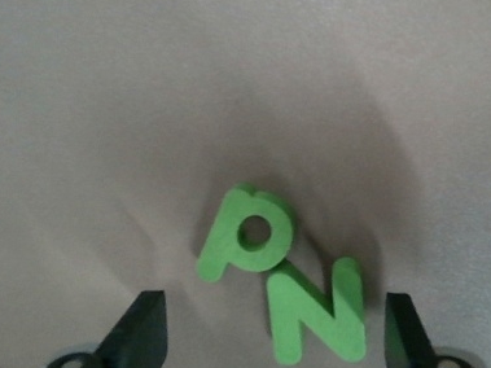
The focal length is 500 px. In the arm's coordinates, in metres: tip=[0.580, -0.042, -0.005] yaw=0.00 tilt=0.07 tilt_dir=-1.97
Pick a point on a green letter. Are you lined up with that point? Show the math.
Green letter: at (297, 303)
Going straight down, the gripper lands at: (274, 331)
Gap right in the image ≈ 0.008 m
Gap up in the image ≈ 0.012 m
Image right, in the arm's axes = (cos(yaw), sin(yaw)) = (cos(0.00), sin(0.00)) = (1.000, 0.000)
Image up, in the arm's axes = (-sin(yaw), cos(yaw)) = (0.000, 1.000)
Move = gap right × image right + gap up × image up = 0.008 × (1.000, 0.000) + 0.012 × (0.000, 1.000) = (0.008, 0.012) m
Goal = tip + move = (0.580, -0.042) + (0.008, 0.012) = (0.588, -0.030) m
Length of the move = √(0.008² + 0.012²) = 0.014 m
Lined up (within 0.02 m)? 0.014 < 0.02, so yes
